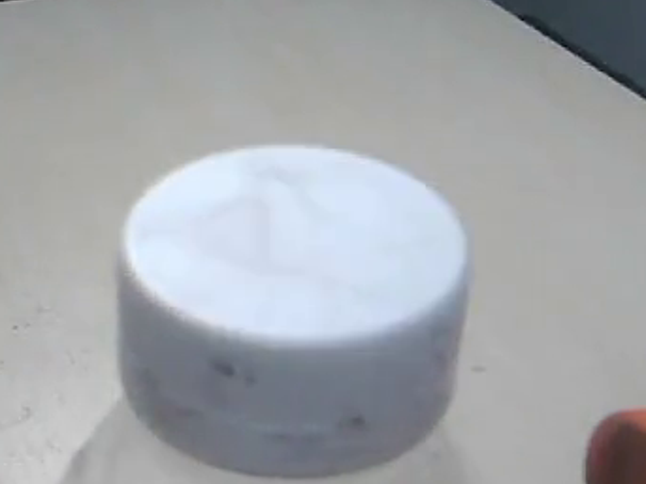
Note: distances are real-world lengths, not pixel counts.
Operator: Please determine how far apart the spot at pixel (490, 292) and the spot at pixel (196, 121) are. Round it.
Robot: 9 inches
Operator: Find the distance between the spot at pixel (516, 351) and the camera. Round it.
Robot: 17 inches
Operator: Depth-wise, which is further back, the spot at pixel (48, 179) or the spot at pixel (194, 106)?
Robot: the spot at pixel (194, 106)
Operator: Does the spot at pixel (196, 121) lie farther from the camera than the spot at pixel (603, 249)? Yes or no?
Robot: yes
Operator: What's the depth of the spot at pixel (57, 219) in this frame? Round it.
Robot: 20 inches
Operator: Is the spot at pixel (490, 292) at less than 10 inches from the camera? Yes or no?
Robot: no
